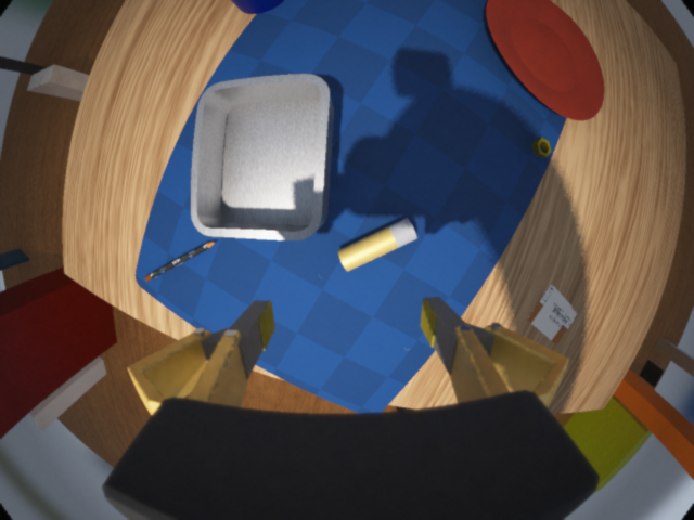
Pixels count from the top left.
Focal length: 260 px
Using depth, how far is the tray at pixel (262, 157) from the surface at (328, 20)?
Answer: 16.7 cm
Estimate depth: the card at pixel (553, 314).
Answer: 26.1 cm
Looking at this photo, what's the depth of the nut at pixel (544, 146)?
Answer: 21.1 cm
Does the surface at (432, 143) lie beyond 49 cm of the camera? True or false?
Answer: false
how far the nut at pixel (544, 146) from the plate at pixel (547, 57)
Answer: 12.5 cm
